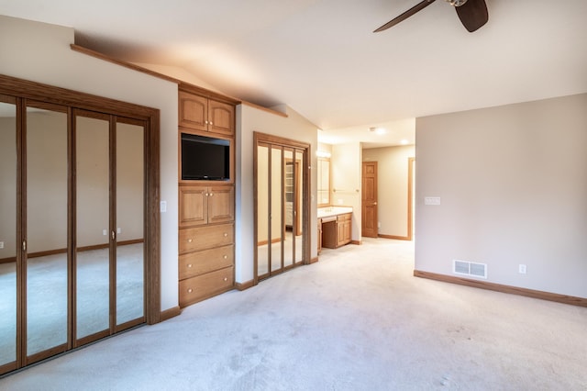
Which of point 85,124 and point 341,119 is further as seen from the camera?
point 341,119

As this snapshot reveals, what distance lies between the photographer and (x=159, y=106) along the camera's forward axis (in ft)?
9.63

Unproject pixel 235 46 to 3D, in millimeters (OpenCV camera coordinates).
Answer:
(-660, -1689, 3238)

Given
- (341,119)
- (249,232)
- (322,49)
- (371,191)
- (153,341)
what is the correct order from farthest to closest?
(371,191) → (341,119) → (249,232) → (322,49) → (153,341)

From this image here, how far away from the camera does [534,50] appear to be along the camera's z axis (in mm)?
2820

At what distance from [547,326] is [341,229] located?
13.1 ft

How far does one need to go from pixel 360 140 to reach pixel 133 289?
5.57 m

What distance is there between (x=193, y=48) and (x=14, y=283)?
107 inches

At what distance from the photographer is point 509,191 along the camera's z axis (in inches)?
149

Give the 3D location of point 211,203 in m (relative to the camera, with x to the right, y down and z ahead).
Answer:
(-1.03, 0.10, 3.57)

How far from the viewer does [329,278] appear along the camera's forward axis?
433 cm

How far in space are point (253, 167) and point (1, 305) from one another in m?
2.75

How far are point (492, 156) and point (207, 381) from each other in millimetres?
4219

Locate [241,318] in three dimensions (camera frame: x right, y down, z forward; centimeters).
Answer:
(-55, 130, 302)

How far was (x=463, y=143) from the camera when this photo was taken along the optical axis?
4.08 m

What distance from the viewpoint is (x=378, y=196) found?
788 centimetres

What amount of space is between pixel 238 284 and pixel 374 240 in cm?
466

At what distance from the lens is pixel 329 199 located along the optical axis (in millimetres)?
7480

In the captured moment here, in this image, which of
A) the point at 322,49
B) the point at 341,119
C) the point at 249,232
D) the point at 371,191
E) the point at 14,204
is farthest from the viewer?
the point at 371,191

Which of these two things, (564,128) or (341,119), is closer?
(564,128)

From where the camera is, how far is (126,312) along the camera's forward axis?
2752 millimetres

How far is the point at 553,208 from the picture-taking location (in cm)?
353
